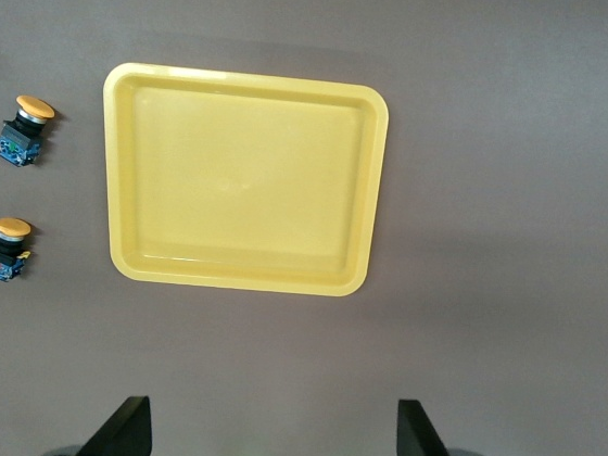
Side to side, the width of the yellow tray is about 33.5cm.
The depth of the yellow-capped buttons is 53.4cm.
